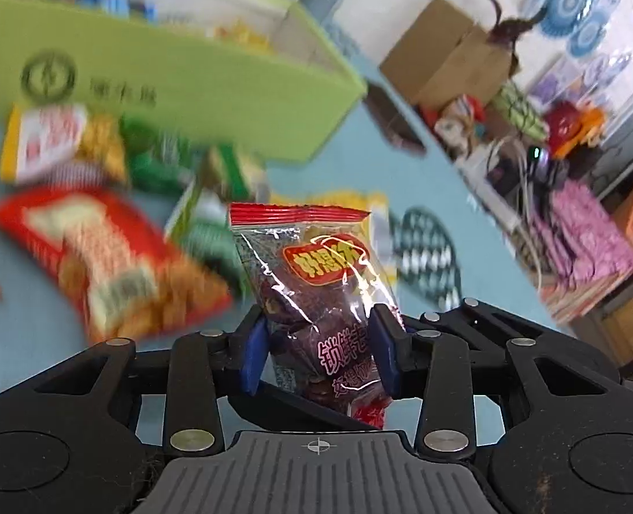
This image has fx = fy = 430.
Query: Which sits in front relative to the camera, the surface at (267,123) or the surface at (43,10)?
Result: surface at (43,10)
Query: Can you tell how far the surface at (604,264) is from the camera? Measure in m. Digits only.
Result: 1.268
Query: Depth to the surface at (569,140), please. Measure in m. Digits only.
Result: 1.527
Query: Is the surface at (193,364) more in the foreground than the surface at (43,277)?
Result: Yep.
